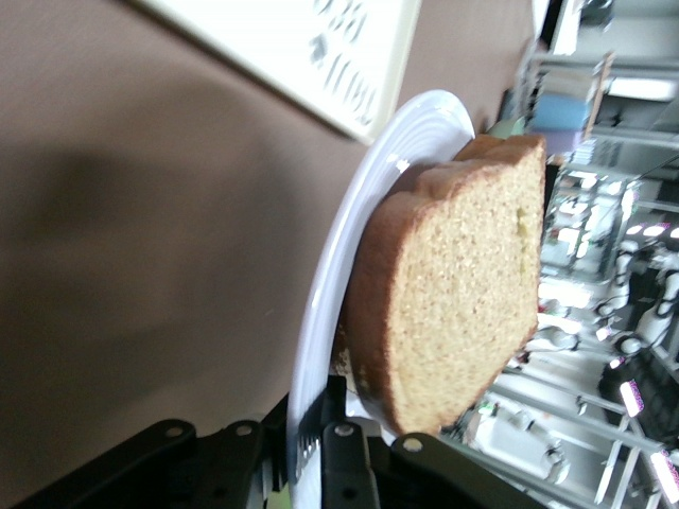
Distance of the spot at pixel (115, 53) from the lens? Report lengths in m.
It's 0.150 m away.
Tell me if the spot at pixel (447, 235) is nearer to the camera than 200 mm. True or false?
true
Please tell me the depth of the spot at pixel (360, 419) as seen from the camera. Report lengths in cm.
That's 12.8 cm.
